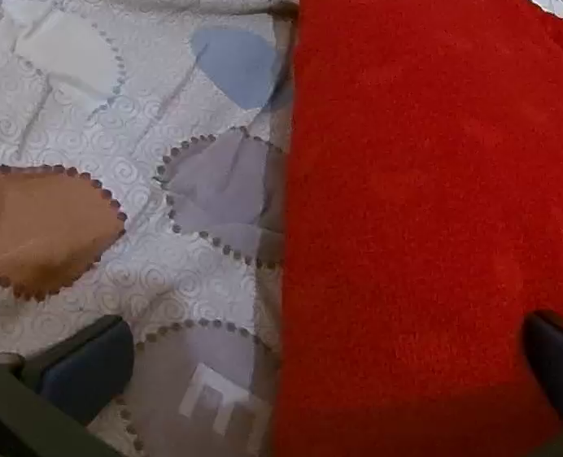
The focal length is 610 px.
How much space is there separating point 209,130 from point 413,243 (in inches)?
3.62

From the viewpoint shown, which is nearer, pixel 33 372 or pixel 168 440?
pixel 33 372

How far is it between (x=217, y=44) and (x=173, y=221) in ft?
0.300

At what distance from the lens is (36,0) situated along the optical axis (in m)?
0.200

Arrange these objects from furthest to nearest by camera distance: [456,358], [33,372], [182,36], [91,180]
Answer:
[182,36] > [91,180] > [456,358] > [33,372]

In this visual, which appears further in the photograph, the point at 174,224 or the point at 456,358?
the point at 174,224

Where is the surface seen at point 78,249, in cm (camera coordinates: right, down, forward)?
(-5.7, 0.6, 16.3)

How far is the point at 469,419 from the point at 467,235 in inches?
1.95

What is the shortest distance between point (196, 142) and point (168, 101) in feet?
0.062

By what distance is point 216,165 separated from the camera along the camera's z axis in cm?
20.6

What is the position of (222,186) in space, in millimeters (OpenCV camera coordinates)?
(-20, -14, 202)

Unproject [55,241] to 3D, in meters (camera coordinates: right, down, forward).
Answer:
(-0.063, 0.004, 0.160)

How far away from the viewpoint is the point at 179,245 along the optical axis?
0.181 metres

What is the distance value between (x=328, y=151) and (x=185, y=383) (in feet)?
0.267

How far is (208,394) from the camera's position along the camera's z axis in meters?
0.160

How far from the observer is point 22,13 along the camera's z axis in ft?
0.632

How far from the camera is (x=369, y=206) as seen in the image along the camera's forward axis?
0.164 metres

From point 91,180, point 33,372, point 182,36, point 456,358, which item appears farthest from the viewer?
point 182,36

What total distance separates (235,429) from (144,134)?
3.90 inches

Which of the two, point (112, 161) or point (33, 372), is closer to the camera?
point (33, 372)

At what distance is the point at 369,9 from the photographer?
21.7cm

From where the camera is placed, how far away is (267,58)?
252mm

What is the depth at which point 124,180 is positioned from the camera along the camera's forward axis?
18.3cm
